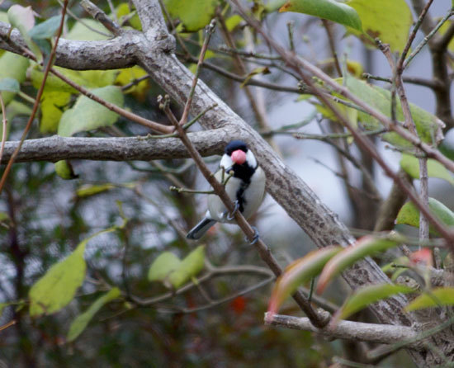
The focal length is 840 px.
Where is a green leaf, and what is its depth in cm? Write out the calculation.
Pixel: (385, 107)
Opposite edges: (341, 80), (440, 139)
Apparent span = sqrt((440 - 341)**2 + (139 - 80)**2) = 115 px
Actual span ~ 9.2 cm
Distance from the camera = focal length * actual span / apparent span = 840 * 9.2 / 115 = 67.2 cm
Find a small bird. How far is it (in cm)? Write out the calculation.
Pixel: (234, 188)
Opposite edges: (198, 238), (252, 152)
Apparent span = sqrt((252 - 198)**2 + (238 - 152)**2) = 102 px
Actual span ~ 9.9 cm
Distance from the camera = focal length * actual span / apparent span = 840 * 9.9 / 102 = 81.5 cm
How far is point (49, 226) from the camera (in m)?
1.048
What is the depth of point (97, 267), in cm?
105.9
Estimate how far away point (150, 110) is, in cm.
110.2
